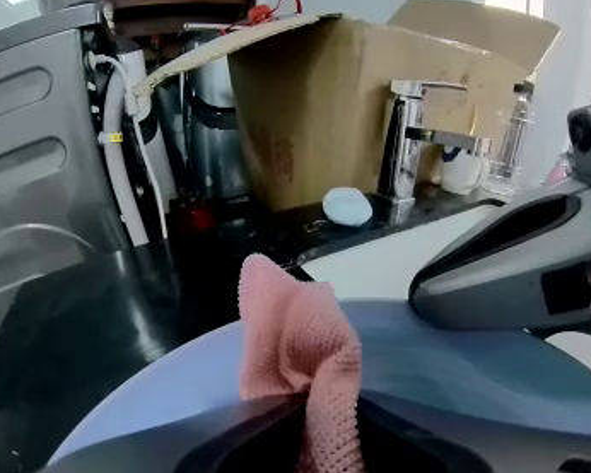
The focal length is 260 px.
Please estimate how far the spot at (x=342, y=31) lies from the cloth near (x=306, y=378). Roughly is fine.
Answer: 38 centimeters
Say which is more distant from the camera: the spot at (x=282, y=190) or the spot at (x=342, y=31).
Answer: The spot at (x=282, y=190)
How far back from the cloth near (x=306, y=378) is the spot at (x=403, y=238) along the optical axis? Roughly is fine.
Answer: 20 centimeters
Tell me the distance from the viewpoint to the spot at (x=239, y=77). Roughly is fine.
Answer: 57 centimeters
Is the spot at (x=514, y=262) less than 3 centimeters away from where the picture was taken? (yes/no)
Answer: No
Out of the spot at (x=398, y=231) and the spot at (x=354, y=361), which one is the farther away?
Answer: The spot at (x=398, y=231)
